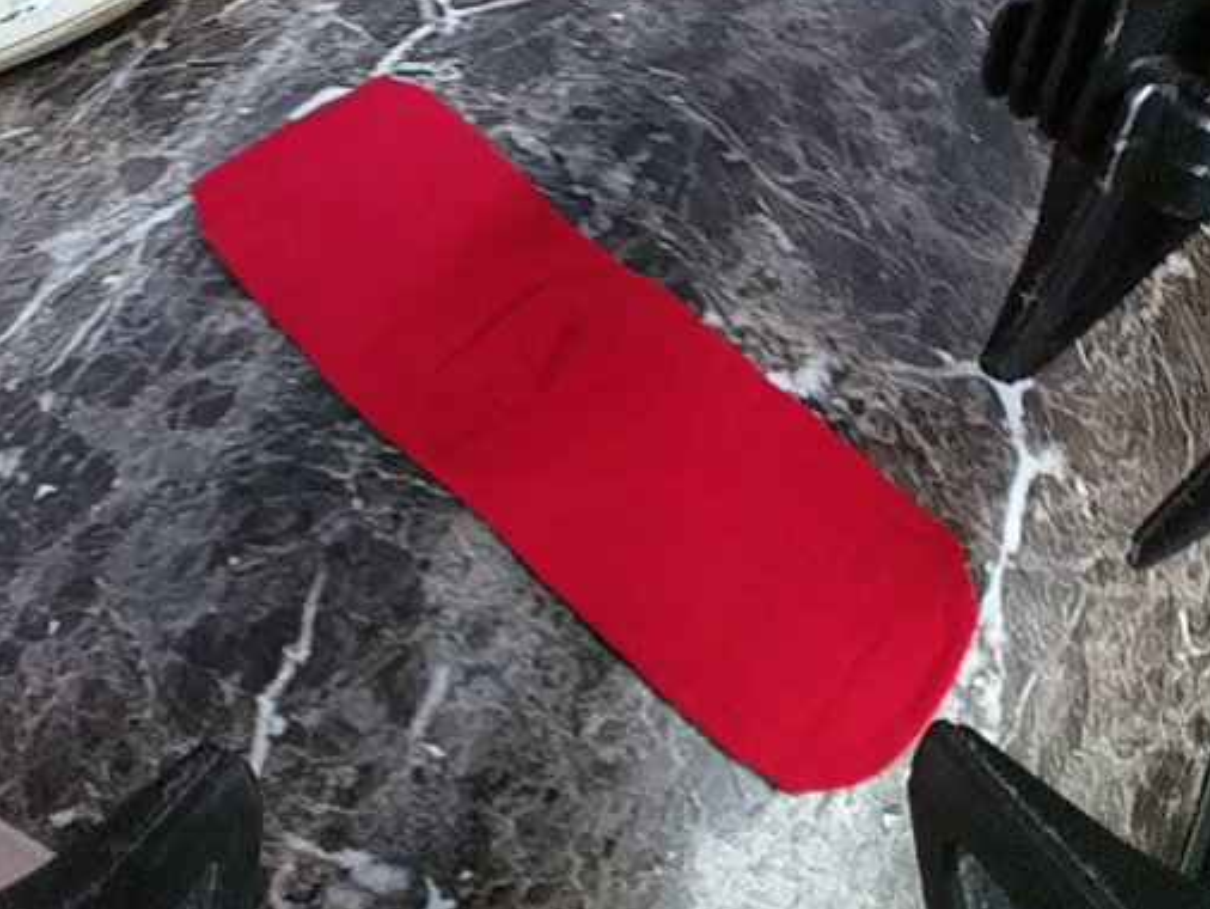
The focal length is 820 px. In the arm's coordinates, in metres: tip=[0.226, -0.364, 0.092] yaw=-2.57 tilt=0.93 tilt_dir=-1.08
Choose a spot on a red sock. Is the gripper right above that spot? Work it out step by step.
Red sock: pixel (740, 556)
Spot straight below the gripper: (541, 781)
Error right in the picture ≈ 0.047 m
Error up in the picture ≈ 0.052 m
Picture right, in the arm's axes = (cos(yaw), sin(yaw)) = (cos(-2.57), sin(-2.57)) = (-0.841, -0.541)
Picture up, in the arm's axes = (-sin(yaw), cos(yaw)) = (0.541, -0.841)
Move = error right × picture right + error up × picture up = 0.047 × (-0.841, -0.541) + 0.052 × (0.541, -0.841) = (-0.011, -0.069) m
Target = tip + move = (0.226, -0.364) + (-0.011, -0.069) = (0.215, -0.433) m
Distance to move = √((-0.011)² + (-0.069)²) = 0.070 m
Lined up (within 0.02 m)? 0.070 ≥ 0.02, so no
